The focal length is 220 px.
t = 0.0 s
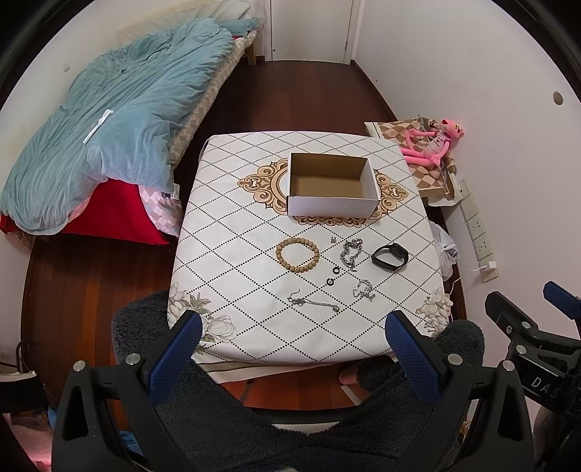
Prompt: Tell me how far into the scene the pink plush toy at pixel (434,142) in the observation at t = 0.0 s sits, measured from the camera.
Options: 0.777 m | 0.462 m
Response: 0.777 m

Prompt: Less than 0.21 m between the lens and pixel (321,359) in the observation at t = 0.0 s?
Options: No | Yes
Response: No

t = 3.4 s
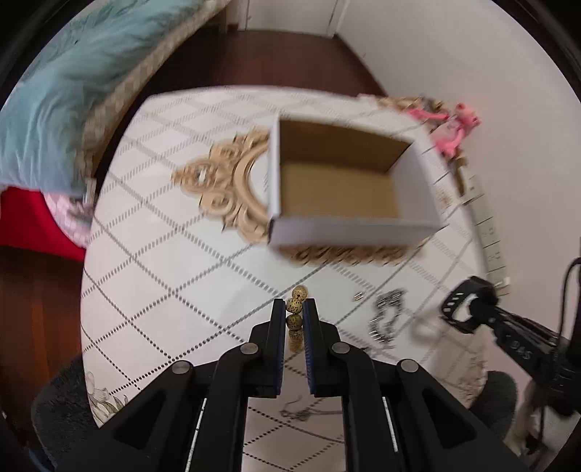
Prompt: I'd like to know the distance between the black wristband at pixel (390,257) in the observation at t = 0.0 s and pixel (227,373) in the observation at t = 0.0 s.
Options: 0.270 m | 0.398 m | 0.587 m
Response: 0.398 m

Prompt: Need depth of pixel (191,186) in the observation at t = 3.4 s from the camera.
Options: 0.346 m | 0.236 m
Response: 0.236 m

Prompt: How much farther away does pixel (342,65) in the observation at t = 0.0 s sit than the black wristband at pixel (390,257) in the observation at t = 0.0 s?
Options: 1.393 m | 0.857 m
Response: 1.393 m

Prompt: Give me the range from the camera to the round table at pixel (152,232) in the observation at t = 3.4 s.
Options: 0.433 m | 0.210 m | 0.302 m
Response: 0.210 m

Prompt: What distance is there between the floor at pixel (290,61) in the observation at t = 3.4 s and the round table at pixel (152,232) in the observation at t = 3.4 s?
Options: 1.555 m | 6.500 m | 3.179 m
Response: 1.555 m

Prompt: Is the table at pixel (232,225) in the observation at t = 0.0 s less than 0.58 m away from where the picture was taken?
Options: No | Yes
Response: Yes

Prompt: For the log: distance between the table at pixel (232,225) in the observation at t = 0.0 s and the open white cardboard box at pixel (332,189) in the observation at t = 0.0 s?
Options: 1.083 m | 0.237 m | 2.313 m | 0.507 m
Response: 0.237 m

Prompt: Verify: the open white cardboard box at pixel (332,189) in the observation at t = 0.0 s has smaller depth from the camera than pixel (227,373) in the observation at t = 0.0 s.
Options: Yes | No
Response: No

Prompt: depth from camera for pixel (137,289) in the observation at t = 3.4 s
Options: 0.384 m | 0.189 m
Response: 0.189 m

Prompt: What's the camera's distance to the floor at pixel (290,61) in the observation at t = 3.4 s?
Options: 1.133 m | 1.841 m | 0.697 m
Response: 1.133 m

